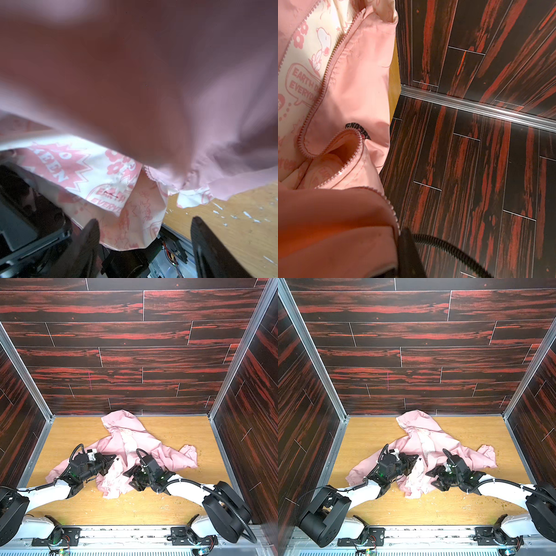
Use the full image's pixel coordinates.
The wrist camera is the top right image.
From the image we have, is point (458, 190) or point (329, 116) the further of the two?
point (458, 190)

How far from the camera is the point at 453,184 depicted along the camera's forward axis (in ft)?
2.471

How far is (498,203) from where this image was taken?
743mm

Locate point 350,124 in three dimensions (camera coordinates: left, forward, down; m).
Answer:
(0.104, 0.282, -0.021)

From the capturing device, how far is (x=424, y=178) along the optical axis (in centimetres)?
75.4

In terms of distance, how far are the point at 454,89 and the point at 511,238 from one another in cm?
54.2

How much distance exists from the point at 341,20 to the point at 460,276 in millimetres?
758

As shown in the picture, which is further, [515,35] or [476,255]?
[476,255]

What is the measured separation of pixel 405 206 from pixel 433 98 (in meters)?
0.438

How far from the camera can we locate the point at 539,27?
462 millimetres

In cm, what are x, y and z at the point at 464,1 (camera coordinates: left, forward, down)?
(-10.7, 44.1, -29.7)

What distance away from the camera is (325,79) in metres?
0.234

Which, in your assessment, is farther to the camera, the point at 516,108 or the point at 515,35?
the point at 516,108

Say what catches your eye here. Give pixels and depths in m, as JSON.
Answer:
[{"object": "zipper", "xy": [319, 99], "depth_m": 0.233}]

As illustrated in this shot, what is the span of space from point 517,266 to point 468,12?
0.750 m

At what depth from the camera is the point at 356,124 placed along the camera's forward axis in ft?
0.949

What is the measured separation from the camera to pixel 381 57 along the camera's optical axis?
0.263 metres

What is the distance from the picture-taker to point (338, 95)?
25.5 centimetres
